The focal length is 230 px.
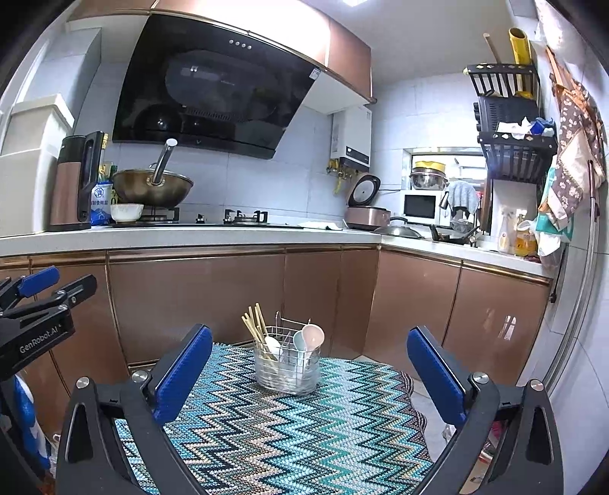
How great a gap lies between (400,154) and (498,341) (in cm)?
148.5

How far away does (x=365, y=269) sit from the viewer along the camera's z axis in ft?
3.76

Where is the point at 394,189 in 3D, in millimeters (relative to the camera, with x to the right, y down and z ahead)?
(654, -537, 1682)

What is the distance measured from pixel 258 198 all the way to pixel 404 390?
118.7cm

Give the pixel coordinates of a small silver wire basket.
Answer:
(286, 368)

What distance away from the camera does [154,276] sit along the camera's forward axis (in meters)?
0.51

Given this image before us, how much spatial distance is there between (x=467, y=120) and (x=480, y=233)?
2.779 ft

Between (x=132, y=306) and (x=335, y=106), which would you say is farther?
(x=335, y=106)

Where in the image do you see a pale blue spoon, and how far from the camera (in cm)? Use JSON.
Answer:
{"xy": [298, 340], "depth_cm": 48.2}

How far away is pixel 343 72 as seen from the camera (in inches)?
39.74

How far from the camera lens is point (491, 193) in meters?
1.12

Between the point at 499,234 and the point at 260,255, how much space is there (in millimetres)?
1383

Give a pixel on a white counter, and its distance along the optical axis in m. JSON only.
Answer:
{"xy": [190, 236], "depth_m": 0.559}

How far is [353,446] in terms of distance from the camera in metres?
0.32

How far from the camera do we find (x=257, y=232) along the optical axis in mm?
698

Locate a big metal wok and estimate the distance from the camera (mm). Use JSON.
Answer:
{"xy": [152, 189], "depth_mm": 592}

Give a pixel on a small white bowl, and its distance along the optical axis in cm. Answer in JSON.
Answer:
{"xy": [126, 213], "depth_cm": 48.9}

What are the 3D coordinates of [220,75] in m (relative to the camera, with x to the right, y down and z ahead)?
(-0.363, -0.748, 0.687)

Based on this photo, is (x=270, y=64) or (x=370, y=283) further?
(x=370, y=283)

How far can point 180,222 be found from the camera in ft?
2.67

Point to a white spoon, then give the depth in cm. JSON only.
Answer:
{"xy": [272, 345], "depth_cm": 48.6}

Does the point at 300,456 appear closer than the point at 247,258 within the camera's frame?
Yes

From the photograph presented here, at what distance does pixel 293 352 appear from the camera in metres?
0.48
